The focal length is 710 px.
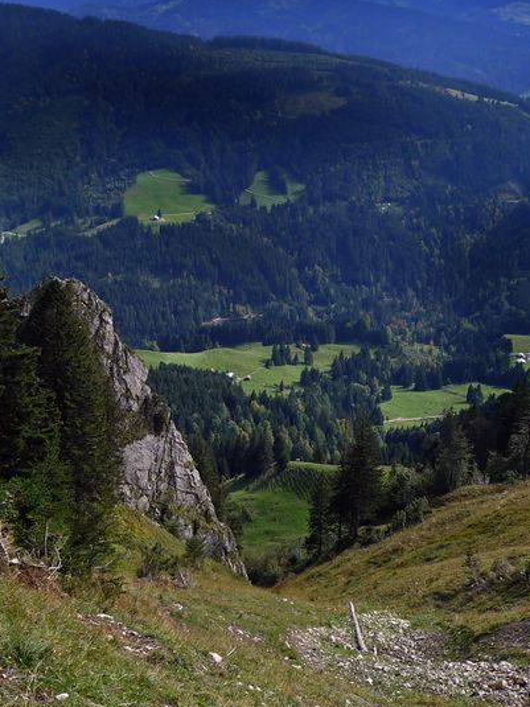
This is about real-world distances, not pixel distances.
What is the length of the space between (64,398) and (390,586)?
2288 cm

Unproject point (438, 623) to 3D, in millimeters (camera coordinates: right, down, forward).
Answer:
(7900, 12341, 32689)

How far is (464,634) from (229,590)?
15819mm

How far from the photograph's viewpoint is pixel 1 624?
1112cm

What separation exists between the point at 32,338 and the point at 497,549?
31491 millimetres

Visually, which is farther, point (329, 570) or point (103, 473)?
point (329, 570)

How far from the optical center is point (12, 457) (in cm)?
2991

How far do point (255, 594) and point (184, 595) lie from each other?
13882mm

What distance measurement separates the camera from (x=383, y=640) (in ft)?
101

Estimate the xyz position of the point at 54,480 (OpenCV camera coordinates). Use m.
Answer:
(-8.97, 5.44, 30.36)

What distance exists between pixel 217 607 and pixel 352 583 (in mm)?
25690

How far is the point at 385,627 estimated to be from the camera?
32874mm

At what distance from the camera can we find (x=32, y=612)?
40.7ft

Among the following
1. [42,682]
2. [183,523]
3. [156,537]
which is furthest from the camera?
[183,523]

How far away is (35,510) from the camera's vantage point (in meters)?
26.3

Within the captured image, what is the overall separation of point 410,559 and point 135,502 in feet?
105

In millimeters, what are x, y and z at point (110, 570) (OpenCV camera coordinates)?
(-5633, 7913, 25978)

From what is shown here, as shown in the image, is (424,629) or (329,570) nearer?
(424,629)

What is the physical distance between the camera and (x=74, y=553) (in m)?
28.7

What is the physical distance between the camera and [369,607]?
39153mm

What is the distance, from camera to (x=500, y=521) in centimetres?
5081

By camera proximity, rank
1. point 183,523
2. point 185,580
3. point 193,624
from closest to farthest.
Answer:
point 193,624
point 185,580
point 183,523

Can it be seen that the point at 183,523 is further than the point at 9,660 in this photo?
Yes
